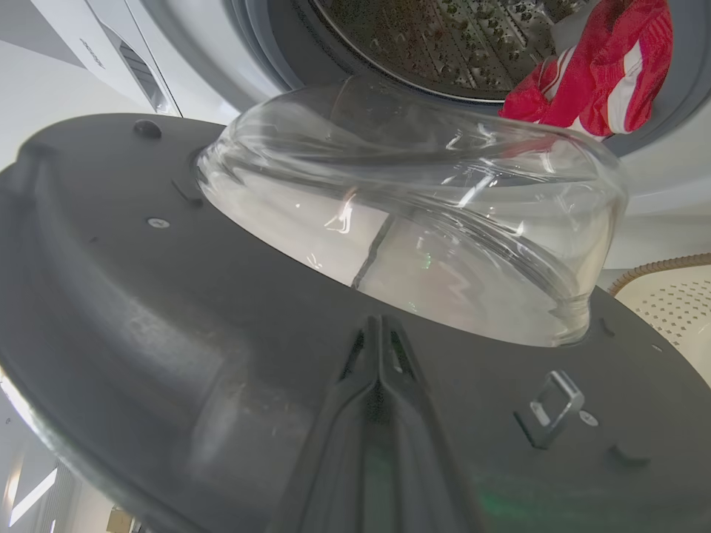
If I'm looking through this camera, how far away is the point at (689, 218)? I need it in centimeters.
29.7 centimeters.
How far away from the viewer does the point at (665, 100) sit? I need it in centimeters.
19.1 centimeters.
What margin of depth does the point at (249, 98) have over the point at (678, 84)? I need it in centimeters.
17.2 centimeters.
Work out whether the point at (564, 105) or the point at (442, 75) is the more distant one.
The point at (442, 75).
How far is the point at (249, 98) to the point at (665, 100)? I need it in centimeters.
32.3 centimeters.
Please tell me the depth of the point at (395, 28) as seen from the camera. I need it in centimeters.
40.6 centimeters.
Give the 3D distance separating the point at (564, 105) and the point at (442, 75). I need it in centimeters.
16.6 centimeters.
